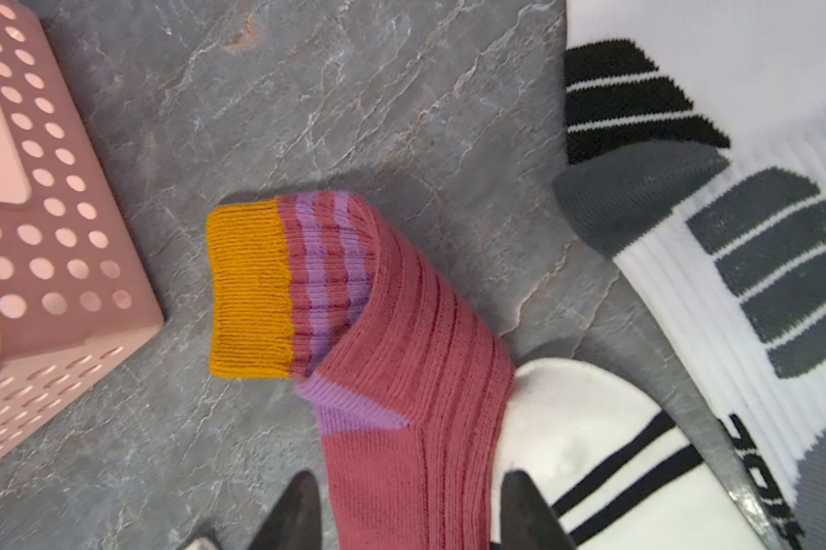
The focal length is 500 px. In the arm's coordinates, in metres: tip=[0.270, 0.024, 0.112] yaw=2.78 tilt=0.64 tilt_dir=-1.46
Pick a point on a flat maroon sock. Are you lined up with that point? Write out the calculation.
Flat maroon sock: at (407, 374)
Where the gripper would land if it went straight down: (486, 397)
Gap right in the image ≈ -0.027 m
Gap up in the image ≈ 0.007 m
Image right, in the arm's axes = (cos(yaw), sin(yaw)) = (cos(2.78), sin(2.78)) = (-0.935, 0.354)
Image up, in the arm's axes = (-sin(yaw), cos(yaw)) = (-0.354, -0.935)
Move = gap right * image right + gap up * image up = -0.027 * (-0.935, 0.354) + 0.007 * (-0.354, -0.935) = (0.023, -0.016) m
Goal = tip + move = (0.270, 0.024) + (0.023, -0.016) = (0.293, 0.008) m
Length of the move = sqrt(0.023^2 + (-0.016)^2) = 0.028 m
Lined up (within 0.02 m)? 0.028 >= 0.02, so no
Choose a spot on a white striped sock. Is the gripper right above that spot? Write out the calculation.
White striped sock: at (630, 527)
Where the gripper would land if it went straight down: (486, 397)
Gap right in the image ≈ 0.047 m
Gap up in the image ≈ -0.041 m
Image right, in the arm's axes = (cos(yaw), sin(yaw)) = (cos(2.78), sin(2.78)) = (-0.935, 0.354)
Image up, in the arm's axes = (-sin(yaw), cos(yaw)) = (-0.354, -0.935)
Move = gap right * image right + gap up * image up = 0.047 * (-0.935, 0.354) + (-0.041) * (-0.354, -0.935) = (-0.029, 0.055) m
Goal = tip + move = (0.270, 0.024) + (-0.029, 0.055) = (0.241, 0.079) m
Length of the move = sqrt((-0.029)^2 + 0.055^2) = 0.062 m
Lined up (within 0.02 m)? 0.062 >= 0.02, so no
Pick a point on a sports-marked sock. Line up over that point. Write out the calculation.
Sports-marked sock: at (770, 189)
Where the gripper would land if it went straight down: (486, 397)
Gap right in the image ≈ 0.088 m
Gap up in the image ≈ 0.065 m
Image right, in the arm's axes = (cos(yaw), sin(yaw)) = (cos(2.78), sin(2.78)) = (-0.935, 0.354)
Image up, in the arm's axes = (-sin(yaw), cos(yaw)) = (-0.354, -0.935)
Move = gap right * image right + gap up * image up = 0.088 * (-0.935, 0.354) + 0.065 * (-0.354, -0.935) = (-0.105, -0.030) m
Goal = tip + move = (0.270, 0.024) + (-0.105, -0.030) = (0.165, -0.006) m
Length of the move = sqrt((-0.105)^2 + (-0.030)^2) = 0.109 m
Lined up already (within 0.02 m)? 0.109 >= 0.02, so no
